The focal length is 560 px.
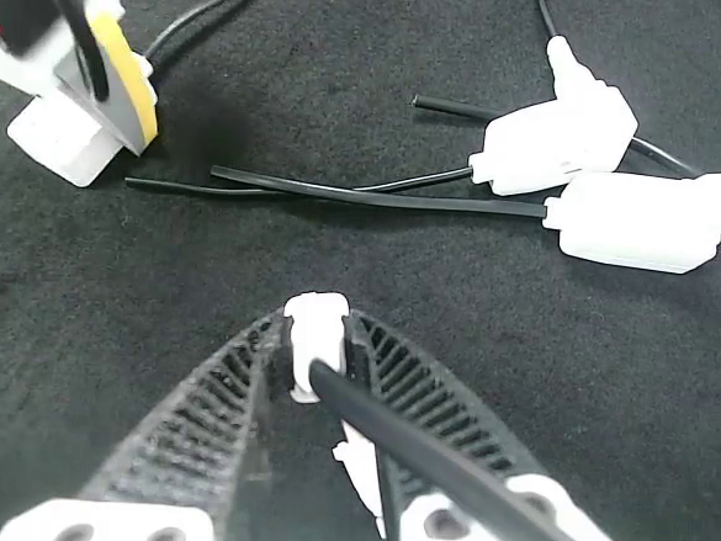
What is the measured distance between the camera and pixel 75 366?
196 mm

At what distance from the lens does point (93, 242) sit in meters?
0.210

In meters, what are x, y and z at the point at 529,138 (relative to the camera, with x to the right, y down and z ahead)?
(0.059, -0.046, 0.197)

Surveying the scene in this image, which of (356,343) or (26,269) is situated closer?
(356,343)

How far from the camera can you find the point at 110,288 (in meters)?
0.205

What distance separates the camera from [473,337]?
0.201 meters

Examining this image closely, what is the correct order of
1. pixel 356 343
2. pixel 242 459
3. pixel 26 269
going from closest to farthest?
pixel 242 459 < pixel 356 343 < pixel 26 269

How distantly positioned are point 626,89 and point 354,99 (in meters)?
0.114

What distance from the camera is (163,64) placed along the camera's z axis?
23.5 cm

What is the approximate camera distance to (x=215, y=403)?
9.8cm

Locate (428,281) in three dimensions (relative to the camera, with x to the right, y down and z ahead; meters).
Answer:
(0.025, 0.004, 0.207)

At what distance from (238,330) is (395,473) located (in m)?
0.127

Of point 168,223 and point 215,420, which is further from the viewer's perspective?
point 168,223

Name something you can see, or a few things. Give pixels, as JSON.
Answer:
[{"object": "small white plug", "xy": [308, 362]}]

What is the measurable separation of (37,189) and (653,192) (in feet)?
0.745

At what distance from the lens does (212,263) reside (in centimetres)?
20.8

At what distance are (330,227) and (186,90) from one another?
86 millimetres

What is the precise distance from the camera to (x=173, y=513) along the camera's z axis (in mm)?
74
